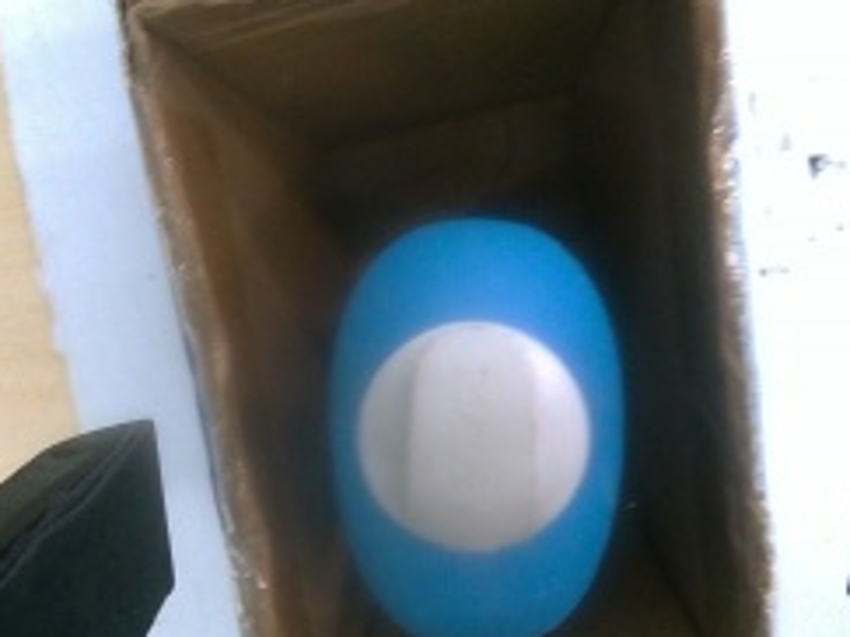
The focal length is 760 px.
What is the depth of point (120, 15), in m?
0.13
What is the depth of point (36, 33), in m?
0.30
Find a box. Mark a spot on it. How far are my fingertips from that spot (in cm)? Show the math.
Where the fingertips would meet: at (495, 449), depth ~ 11.4 cm
Box: at (459, 92), depth ~ 23.7 cm
Ahead = object depth - fingertip depth = 23.7 - 11.4 = 12.3 cm
Right of the fingertips ~ -0.1 cm
Down from the fingertips ~ -10.3 cm
Straight-line distance = sqrt(ahead**2 + right**2 + down**2) = sqrt(12.3**2 + (-0.1)**2 + (-10.3)**2) = 16.0 cm
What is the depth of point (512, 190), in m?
0.29
